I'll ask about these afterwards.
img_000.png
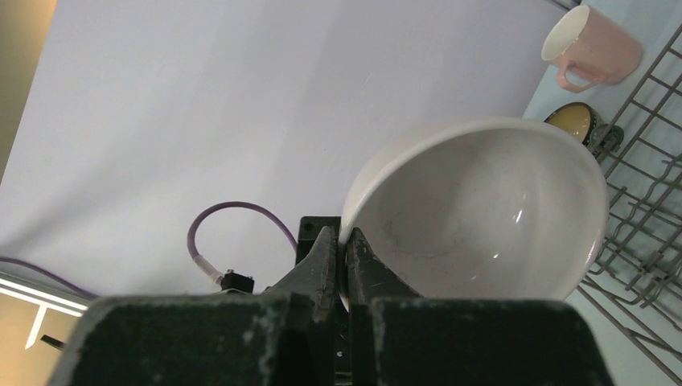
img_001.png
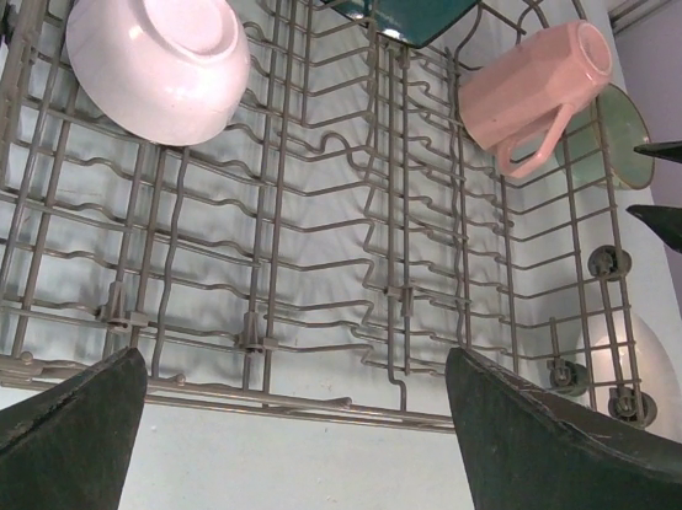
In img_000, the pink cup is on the right.
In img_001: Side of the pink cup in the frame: right.
